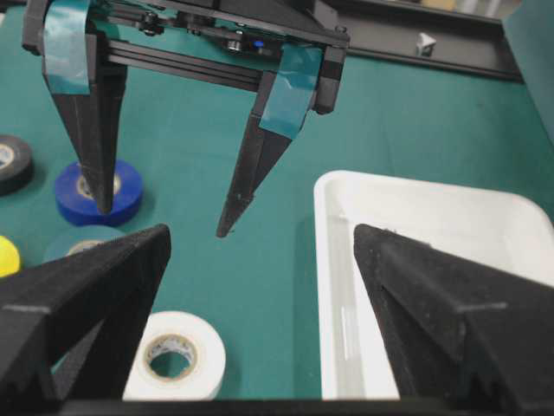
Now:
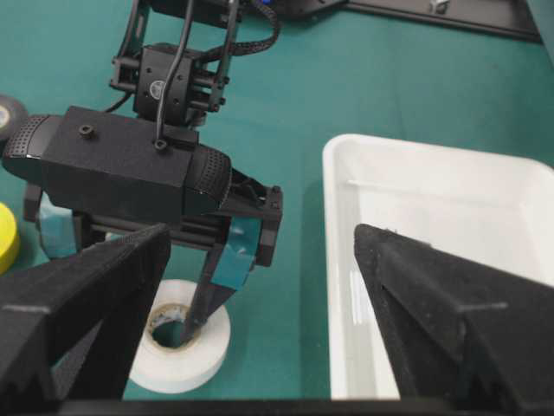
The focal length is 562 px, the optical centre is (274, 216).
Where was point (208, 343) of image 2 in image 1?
[204, 371]
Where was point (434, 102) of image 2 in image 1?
[421, 140]
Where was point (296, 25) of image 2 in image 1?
hidden
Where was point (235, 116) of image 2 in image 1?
[231, 154]
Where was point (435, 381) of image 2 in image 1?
on the gripper
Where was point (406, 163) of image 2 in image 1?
[394, 198]
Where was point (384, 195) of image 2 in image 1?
hidden
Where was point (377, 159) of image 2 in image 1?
[367, 194]
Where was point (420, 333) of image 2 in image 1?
on the gripper
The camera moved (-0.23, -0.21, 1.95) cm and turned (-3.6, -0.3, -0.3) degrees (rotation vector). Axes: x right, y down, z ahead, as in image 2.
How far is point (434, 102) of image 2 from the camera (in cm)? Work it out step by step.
In image 1: (421, 140)
Lens distortion: small
With the camera's turn undone = (421, 140) rotated by (3.6, 0.3, 0.3) degrees = (426, 104)
Disparity in x = 426 − 434 = -8 px, too small to triangulate
Estimated depth ≈ 61.4 cm
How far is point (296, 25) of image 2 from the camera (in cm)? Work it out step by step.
In image 1: hidden, so can't triangulate
Estimated depth ≈ 67.5 cm
